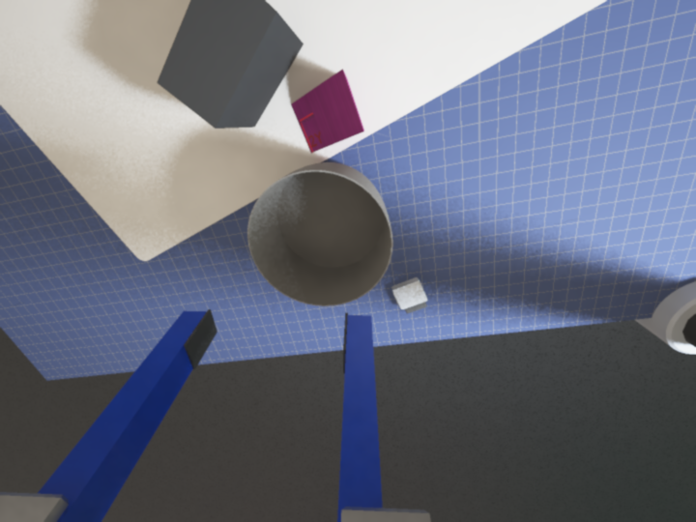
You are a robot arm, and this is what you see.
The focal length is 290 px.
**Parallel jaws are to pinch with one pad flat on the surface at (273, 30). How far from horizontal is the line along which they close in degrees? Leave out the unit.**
1

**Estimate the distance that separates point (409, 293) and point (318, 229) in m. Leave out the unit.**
0.128

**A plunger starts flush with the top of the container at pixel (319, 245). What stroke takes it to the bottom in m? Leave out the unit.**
0.071

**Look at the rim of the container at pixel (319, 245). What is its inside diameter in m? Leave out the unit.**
0.118

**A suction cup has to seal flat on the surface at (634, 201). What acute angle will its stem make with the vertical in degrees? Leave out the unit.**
0

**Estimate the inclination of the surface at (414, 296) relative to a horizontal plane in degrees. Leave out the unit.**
0

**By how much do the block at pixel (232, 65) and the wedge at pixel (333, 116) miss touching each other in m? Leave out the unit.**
0.016

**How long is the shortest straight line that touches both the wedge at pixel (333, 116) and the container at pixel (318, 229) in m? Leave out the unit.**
0.011

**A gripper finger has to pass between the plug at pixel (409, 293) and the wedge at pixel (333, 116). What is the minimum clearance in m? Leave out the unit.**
0.168

